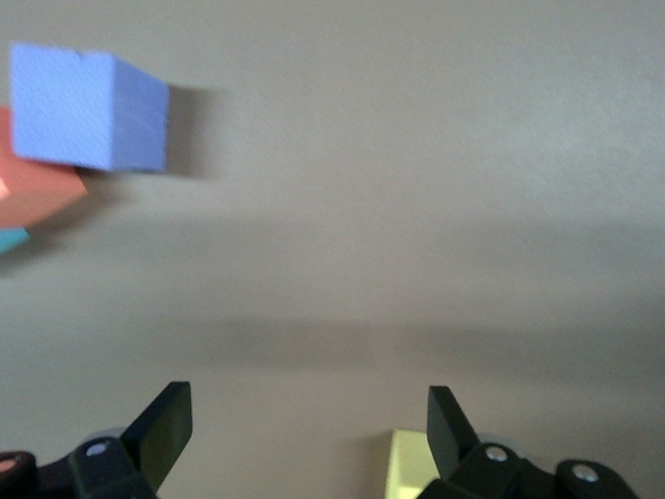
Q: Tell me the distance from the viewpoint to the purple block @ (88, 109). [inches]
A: Approximately 8.5 inches.
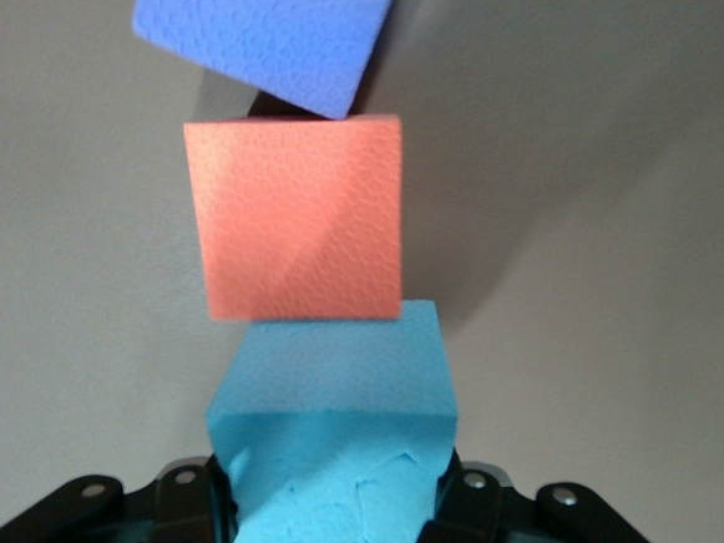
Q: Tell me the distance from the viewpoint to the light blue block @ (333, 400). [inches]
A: Approximately 4.8 inches.
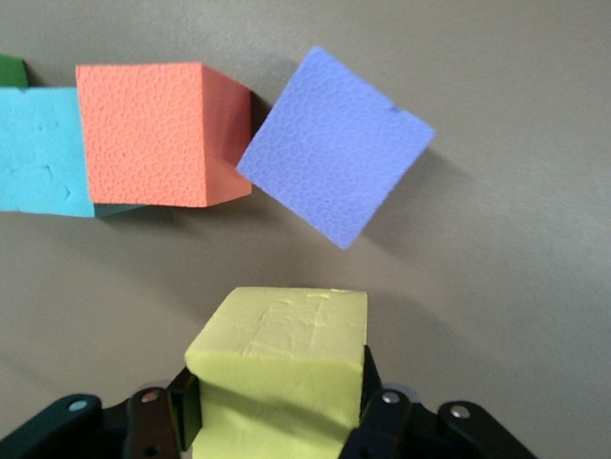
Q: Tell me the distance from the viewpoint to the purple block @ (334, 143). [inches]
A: Approximately 5.8 inches.
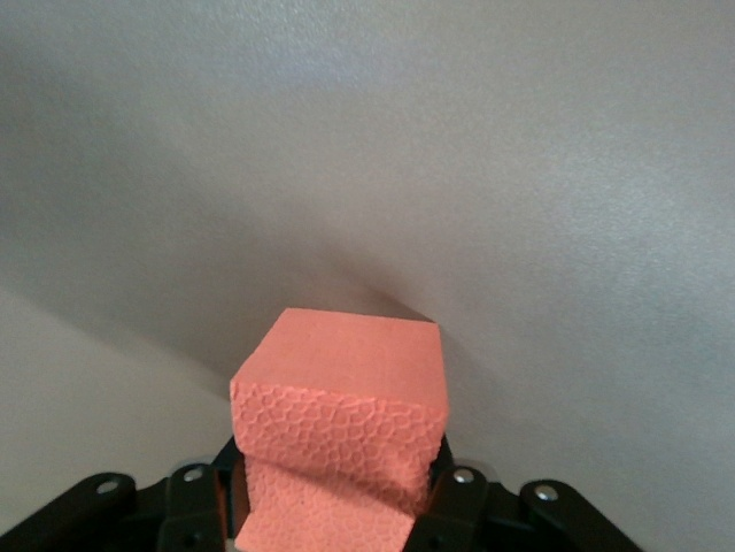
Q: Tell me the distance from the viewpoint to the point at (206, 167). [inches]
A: Approximately 6.4 inches.
